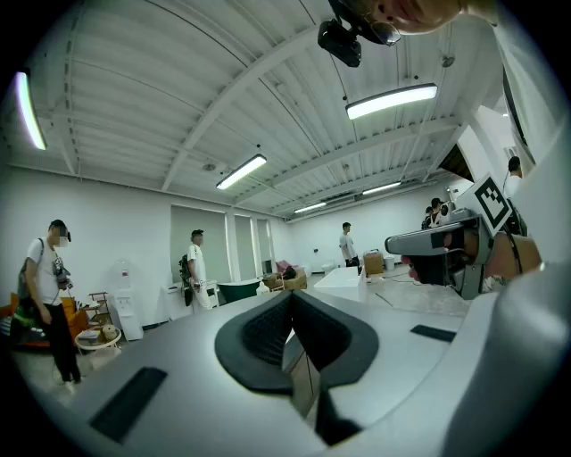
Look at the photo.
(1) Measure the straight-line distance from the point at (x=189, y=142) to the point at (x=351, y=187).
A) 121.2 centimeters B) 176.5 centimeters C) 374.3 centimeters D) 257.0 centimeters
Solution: C
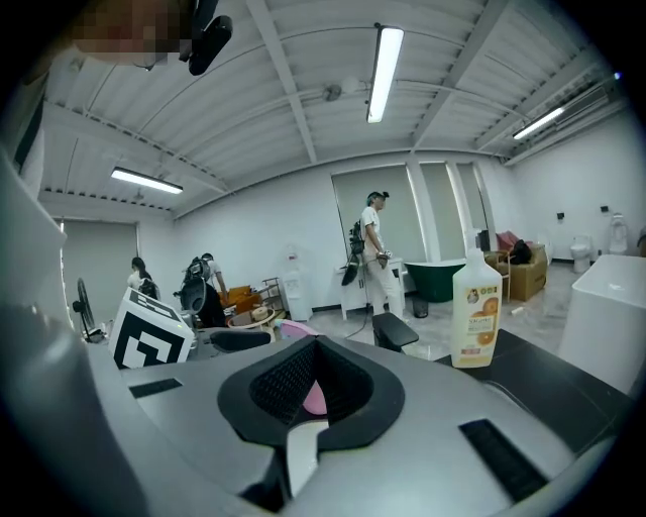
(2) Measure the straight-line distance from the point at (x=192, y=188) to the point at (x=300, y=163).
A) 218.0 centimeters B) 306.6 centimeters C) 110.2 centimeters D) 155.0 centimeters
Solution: A
